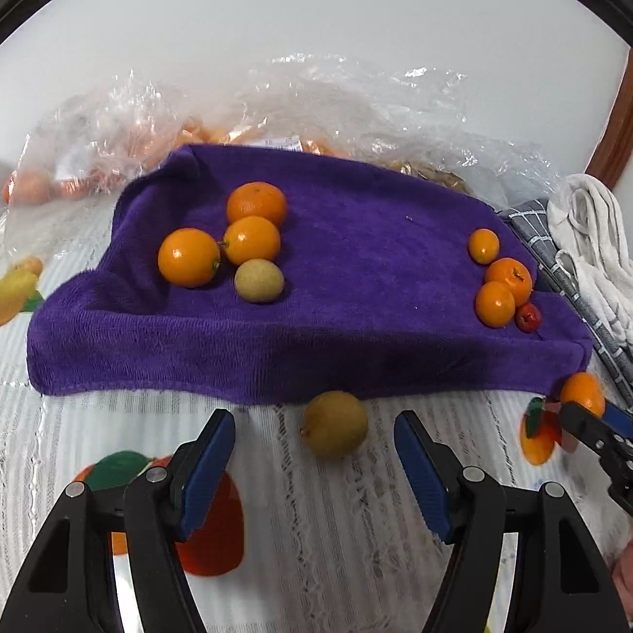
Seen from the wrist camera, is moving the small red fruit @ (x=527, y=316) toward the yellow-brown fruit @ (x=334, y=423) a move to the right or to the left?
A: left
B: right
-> A
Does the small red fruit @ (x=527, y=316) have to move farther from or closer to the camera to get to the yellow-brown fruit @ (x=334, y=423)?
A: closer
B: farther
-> A
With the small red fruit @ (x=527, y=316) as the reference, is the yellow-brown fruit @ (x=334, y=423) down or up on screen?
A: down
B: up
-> A
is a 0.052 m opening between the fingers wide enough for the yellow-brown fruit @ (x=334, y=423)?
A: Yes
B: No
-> A
